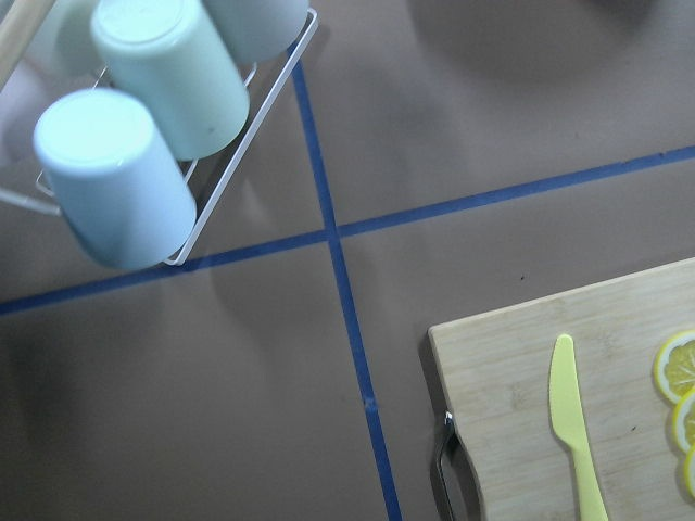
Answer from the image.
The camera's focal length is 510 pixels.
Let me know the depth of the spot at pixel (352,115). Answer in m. It's 0.40 m away.
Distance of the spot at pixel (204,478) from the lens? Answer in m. About 0.38 m from the camera.
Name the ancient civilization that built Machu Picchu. The Inca civilization built Machu Picchu.
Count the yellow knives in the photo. One knife
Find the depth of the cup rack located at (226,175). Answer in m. Approximately 0.40 m.
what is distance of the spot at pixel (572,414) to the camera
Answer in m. Estimated at 0.36 m.
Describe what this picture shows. Pale blue cups sit upside down on a white wire rack above a grey surface marked with blue lines, near a wooden cutting board holding a yellow knife and lemon slices.
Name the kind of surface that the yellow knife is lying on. A light wooden cutting board
